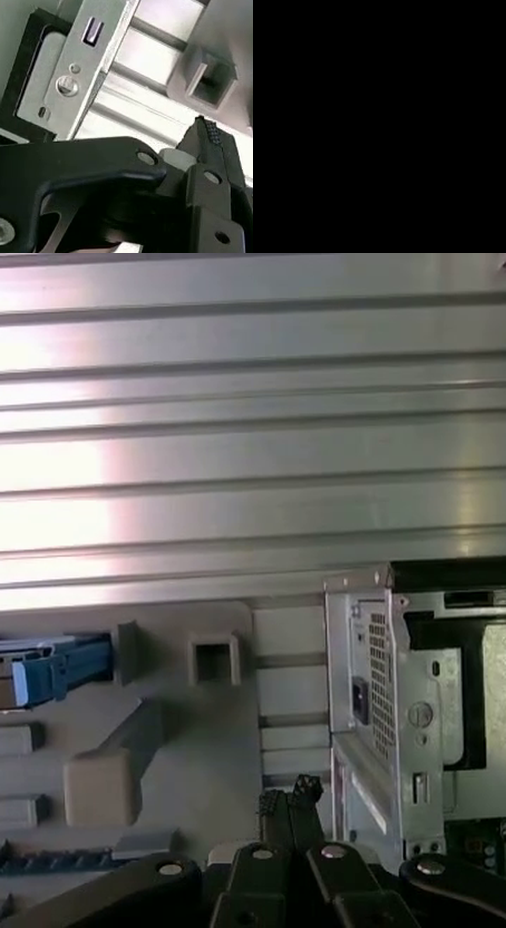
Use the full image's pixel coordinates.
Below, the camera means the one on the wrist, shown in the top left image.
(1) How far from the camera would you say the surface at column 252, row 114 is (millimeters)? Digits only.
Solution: 364
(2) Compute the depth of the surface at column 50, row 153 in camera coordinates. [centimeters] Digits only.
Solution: 10.1
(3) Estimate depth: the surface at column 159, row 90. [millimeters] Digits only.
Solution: 373
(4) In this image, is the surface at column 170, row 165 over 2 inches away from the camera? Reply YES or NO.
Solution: YES
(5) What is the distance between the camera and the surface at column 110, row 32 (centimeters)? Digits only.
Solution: 18.5
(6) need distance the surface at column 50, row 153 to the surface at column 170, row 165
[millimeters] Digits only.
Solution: 40
